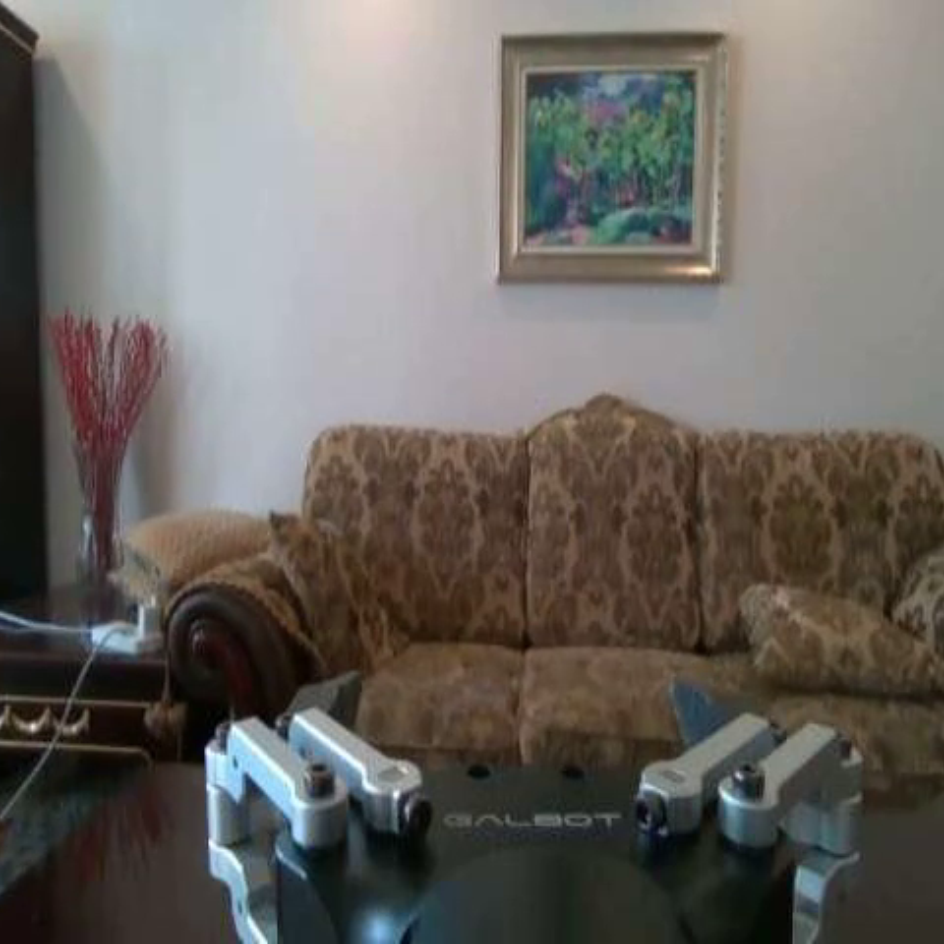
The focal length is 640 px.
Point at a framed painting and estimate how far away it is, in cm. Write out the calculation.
Pixel: (614, 118)
Endpoints: (502, 155), (722, 159)
Span in pixels = sqrt((722 - 502)^2 + (159 - 155)^2) = 220 px
Physical span: about 76.6 cm
Depth = focal length * physical span / span in pixels = 640 * 76.6 / 220 = 222.8 cm
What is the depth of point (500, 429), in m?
2.322
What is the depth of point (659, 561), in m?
1.946
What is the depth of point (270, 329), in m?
2.379
